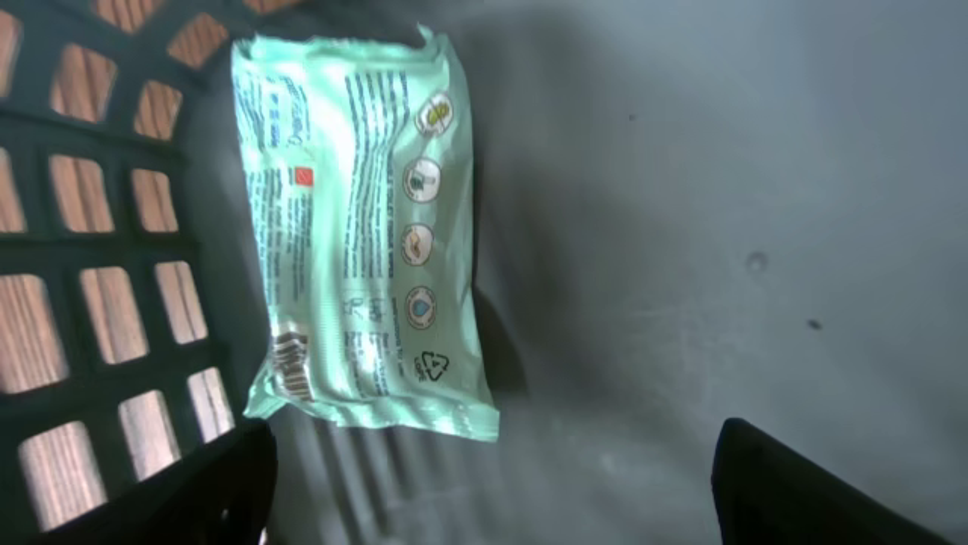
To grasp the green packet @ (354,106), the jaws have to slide left.
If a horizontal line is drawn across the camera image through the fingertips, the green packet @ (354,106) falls above it.
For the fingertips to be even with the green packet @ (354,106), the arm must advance 2.9 inches.
